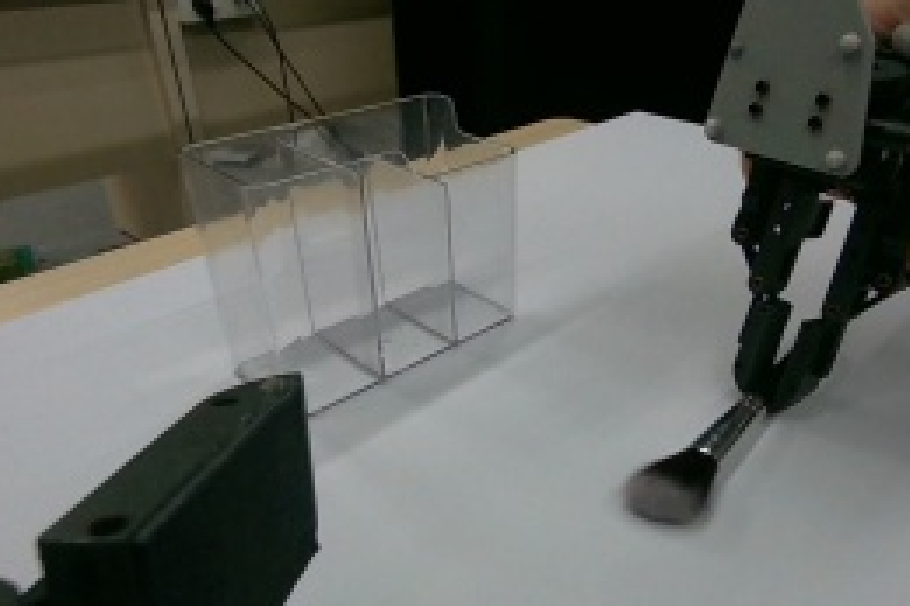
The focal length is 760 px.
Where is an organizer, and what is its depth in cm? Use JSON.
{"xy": [351, 204], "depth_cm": 28.6}
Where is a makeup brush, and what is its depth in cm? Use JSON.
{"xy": [670, 488], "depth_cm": 26.9}
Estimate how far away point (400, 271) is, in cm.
31.7
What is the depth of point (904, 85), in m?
0.242
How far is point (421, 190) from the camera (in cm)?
30.7
